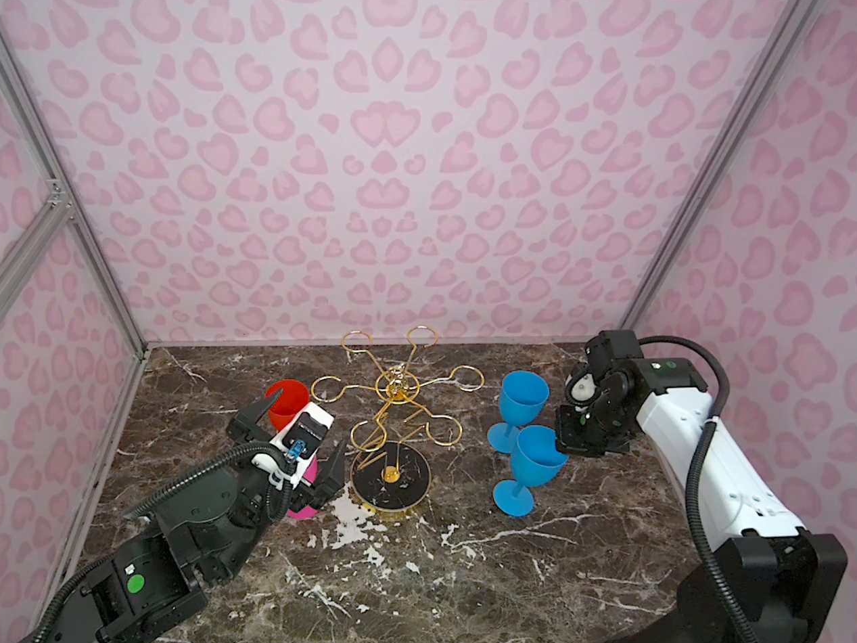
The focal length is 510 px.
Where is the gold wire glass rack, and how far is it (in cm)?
(387, 474), 96.7 cm
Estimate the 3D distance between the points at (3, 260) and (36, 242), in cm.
6.0
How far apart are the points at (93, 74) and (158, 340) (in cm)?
59.5
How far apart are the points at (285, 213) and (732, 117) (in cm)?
80.1
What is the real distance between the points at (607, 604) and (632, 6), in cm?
94.0
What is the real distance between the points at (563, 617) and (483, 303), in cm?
67.5
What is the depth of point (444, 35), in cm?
79.3
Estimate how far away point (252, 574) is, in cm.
87.6
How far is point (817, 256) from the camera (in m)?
0.755
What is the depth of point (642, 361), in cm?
59.0
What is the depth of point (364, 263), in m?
1.098
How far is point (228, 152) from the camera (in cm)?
91.8
